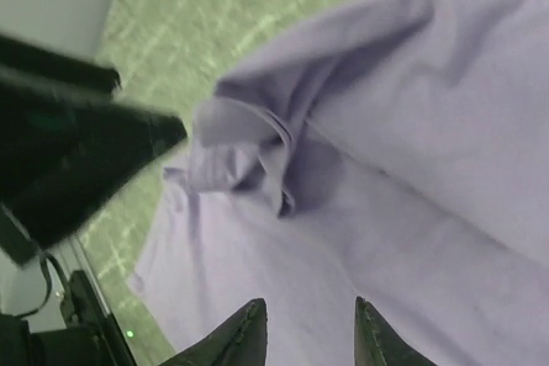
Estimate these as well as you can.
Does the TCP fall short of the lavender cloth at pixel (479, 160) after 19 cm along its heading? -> Nope.
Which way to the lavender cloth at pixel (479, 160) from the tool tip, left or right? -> Right.
